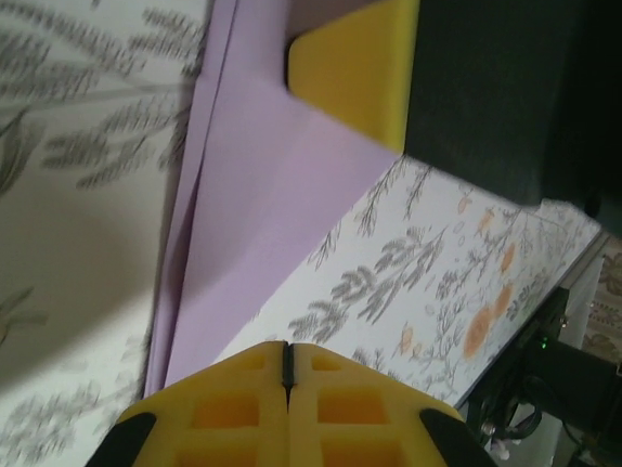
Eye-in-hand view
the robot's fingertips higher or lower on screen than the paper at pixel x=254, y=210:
Lower.
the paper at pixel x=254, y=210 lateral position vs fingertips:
Left 0.009 metres.
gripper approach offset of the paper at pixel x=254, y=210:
0.041 metres.
